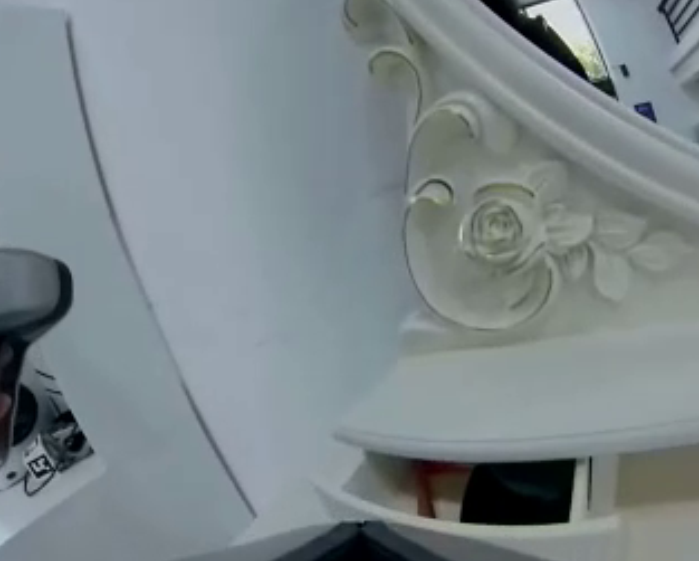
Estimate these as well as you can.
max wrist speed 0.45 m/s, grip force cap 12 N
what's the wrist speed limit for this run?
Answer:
0.45 m/s
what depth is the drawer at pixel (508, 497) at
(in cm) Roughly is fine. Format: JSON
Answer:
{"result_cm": 16}
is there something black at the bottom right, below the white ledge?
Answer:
yes, there is
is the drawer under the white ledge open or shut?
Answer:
It's partly open.
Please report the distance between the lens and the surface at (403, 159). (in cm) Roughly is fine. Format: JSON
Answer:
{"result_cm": 33}
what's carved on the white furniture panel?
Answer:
a rose with leaves and scrolls
